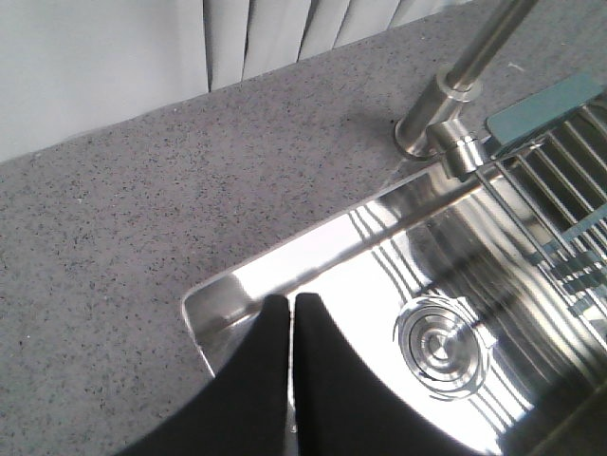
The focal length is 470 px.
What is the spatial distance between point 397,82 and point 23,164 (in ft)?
1.308

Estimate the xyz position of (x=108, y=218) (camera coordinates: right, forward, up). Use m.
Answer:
(-0.161, 0.417, -0.010)

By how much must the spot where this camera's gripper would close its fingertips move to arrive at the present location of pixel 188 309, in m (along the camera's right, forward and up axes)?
(-0.085, 0.270, -0.055)

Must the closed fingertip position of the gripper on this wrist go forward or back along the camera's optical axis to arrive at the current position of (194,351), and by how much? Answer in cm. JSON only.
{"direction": "forward", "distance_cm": 25.6}

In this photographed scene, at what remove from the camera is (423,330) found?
61.5 cm

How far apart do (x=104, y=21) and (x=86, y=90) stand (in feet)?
0.255

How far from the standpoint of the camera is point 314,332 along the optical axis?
9.4cm

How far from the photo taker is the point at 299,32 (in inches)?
19.42

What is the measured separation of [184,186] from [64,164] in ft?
0.359

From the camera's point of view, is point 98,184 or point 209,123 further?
point 209,123

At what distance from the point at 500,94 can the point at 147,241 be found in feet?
1.447

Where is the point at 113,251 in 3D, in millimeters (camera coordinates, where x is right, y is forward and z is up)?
(-152, 404, -38)

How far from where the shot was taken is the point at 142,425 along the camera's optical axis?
0.348 m

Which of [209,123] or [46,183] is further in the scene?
[209,123]

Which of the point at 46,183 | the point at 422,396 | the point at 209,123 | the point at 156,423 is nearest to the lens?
the point at 156,423

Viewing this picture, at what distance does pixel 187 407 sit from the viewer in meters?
0.070

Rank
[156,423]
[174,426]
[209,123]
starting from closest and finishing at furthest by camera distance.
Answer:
[174,426] < [156,423] < [209,123]

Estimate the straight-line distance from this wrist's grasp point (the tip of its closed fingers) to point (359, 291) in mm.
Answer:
499

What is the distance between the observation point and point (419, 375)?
23.12 inches

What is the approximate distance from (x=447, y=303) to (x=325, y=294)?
17.5cm

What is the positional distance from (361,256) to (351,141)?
0.177 meters

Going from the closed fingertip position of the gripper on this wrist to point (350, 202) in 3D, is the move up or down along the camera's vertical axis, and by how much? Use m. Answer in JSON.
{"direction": "up", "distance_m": 0.034}

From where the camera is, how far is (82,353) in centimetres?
36.4

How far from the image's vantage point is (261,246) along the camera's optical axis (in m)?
0.427

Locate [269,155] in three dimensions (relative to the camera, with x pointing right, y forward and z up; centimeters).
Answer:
(-2.1, 47.4, 5.2)

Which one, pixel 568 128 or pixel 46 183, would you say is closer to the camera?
pixel 46 183

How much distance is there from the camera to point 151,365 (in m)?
0.367
